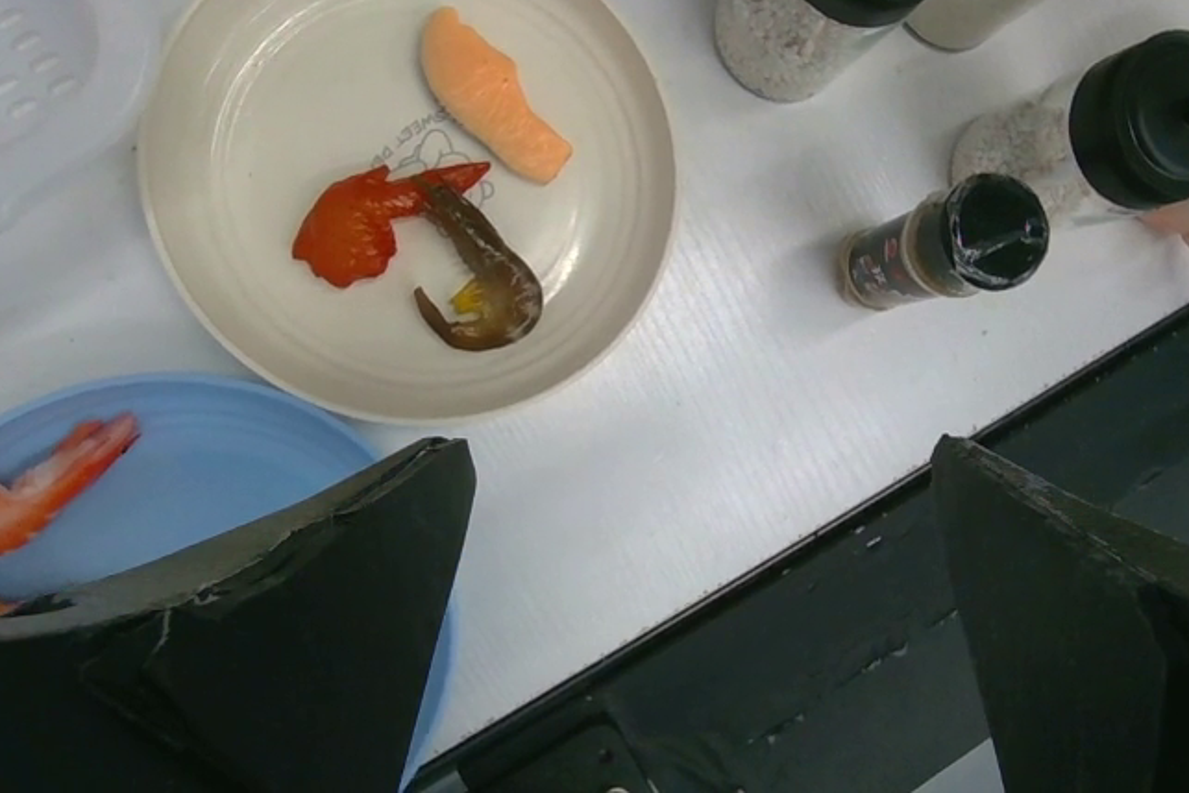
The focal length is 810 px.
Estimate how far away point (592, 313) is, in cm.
33.9
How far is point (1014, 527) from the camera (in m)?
0.109
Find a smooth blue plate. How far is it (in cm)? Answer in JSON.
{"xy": [241, 450], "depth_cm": 31.0}
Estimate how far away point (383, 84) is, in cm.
32.4
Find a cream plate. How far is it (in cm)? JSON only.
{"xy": [294, 100], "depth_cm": 31.5}
